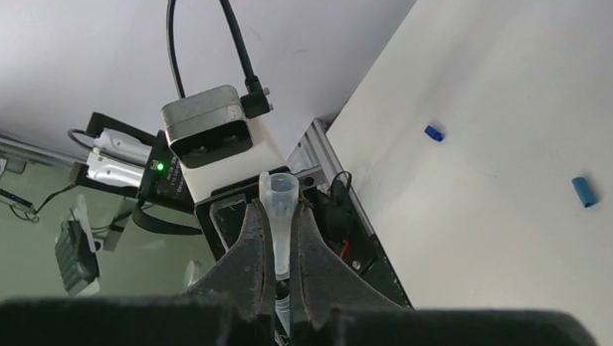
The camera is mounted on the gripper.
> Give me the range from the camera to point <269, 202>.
Approx. 13.4 cm
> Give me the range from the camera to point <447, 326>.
Approx. 3.4 cm
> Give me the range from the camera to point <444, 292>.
Approx. 54.9 cm
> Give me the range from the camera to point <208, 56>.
Approx. 83.2 cm
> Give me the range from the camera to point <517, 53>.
Approx. 56.0 cm
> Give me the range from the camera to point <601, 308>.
Approx. 40.0 cm
